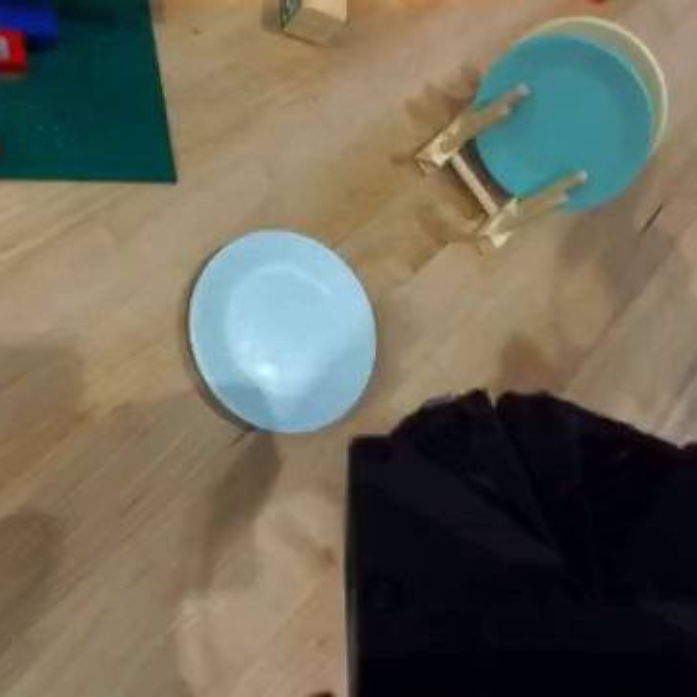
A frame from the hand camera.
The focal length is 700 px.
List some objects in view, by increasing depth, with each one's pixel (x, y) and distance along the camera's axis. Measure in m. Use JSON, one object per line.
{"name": "light blue plate", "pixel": [283, 330], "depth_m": 0.396}
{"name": "light blue plate", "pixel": [585, 107], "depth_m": 0.431}

